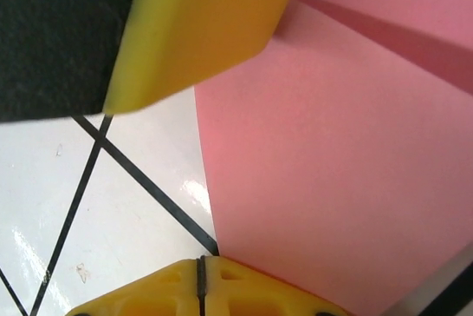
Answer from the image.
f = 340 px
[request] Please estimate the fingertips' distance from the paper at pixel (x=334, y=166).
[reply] 4.6 centimetres
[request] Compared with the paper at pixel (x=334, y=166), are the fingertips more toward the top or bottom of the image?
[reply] bottom
